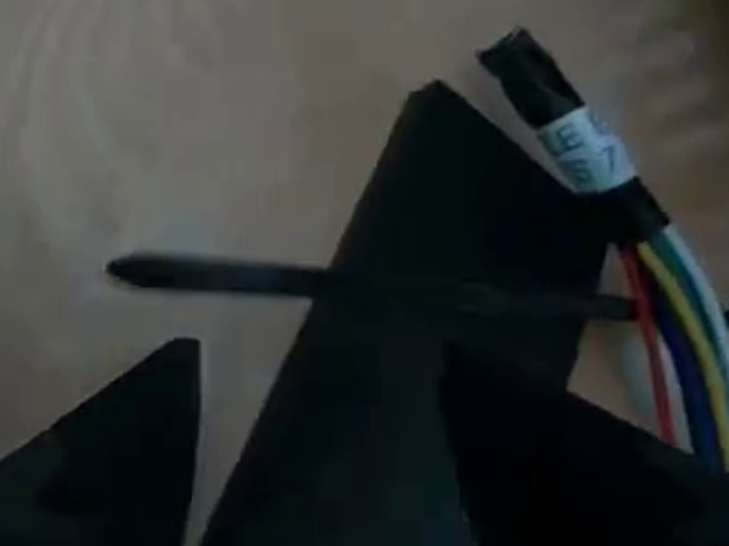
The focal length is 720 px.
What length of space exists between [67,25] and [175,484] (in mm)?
76

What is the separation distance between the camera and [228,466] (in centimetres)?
11.6

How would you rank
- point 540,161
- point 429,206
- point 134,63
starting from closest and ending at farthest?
point 134,63
point 429,206
point 540,161

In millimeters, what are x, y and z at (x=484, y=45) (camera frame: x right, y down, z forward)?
(26, -51, 165)

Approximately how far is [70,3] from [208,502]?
0.085 metres

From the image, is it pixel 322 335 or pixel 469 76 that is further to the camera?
pixel 469 76

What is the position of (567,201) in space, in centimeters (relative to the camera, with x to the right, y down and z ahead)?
(4.3, -1.6, 16.3)

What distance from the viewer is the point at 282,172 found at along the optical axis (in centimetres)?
13.0

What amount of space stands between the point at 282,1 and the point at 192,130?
3.4 centimetres

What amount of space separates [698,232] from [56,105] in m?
0.161

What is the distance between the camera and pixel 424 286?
13.7cm

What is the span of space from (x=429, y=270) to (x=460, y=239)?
0.034ft

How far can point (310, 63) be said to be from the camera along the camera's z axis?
0.138 m

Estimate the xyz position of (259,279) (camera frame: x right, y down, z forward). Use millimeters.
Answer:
(-18, 1, 123)

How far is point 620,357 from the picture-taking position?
0.171m

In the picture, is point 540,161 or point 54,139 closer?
point 54,139

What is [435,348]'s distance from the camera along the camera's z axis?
0.136m

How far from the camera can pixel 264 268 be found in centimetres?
12.5

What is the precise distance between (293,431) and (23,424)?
42 millimetres

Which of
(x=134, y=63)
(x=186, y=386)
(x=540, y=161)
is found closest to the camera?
(x=186, y=386)

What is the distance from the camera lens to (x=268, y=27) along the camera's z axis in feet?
0.440

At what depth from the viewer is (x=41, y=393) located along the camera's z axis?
0.332ft
